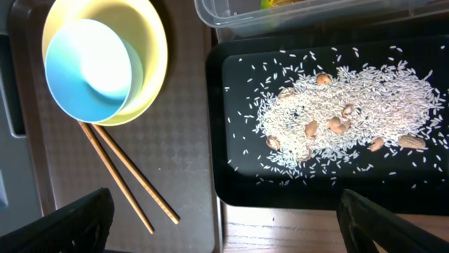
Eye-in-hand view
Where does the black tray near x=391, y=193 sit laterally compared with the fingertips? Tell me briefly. About 0.197 meters right.
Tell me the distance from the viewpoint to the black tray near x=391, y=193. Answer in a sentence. I'd say 0.264 meters.
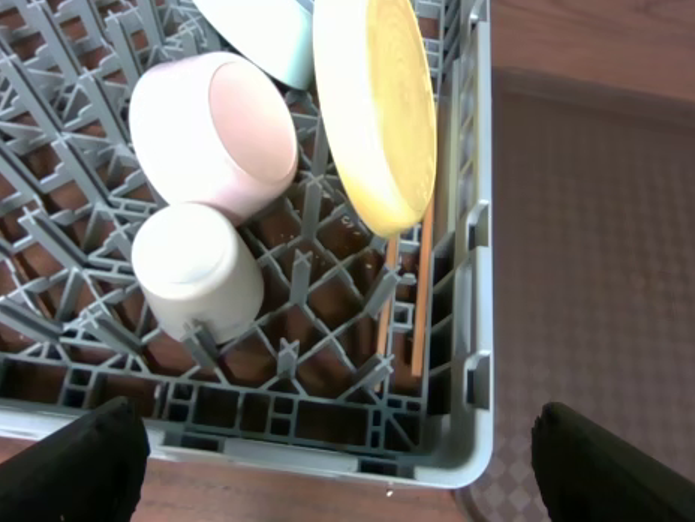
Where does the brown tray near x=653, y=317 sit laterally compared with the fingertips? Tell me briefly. About 0.259 meters right.
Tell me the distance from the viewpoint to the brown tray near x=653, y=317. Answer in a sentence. I'd say 0.397 meters.
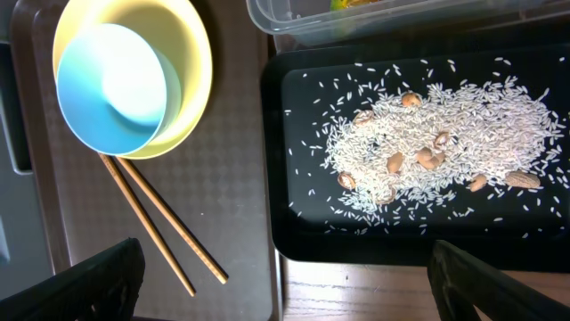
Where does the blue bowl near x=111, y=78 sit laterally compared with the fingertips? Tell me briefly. About 0.189 meters left.
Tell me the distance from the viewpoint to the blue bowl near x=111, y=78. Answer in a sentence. I'd say 0.315 meters.
